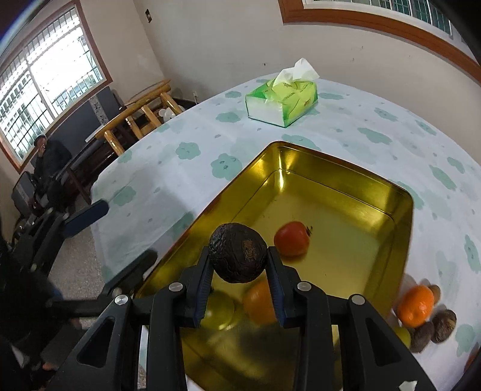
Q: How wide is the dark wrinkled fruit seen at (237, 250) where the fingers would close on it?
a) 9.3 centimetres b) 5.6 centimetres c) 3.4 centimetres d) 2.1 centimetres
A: c
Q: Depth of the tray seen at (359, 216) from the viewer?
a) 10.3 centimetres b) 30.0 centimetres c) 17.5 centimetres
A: c
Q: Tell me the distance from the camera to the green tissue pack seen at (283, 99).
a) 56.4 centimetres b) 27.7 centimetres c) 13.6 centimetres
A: b
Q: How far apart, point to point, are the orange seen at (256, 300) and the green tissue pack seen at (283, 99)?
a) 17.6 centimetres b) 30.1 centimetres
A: b
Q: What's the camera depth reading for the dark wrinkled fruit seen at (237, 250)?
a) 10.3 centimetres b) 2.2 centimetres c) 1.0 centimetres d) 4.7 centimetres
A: a
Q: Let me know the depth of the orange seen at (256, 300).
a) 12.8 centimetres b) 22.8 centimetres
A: a
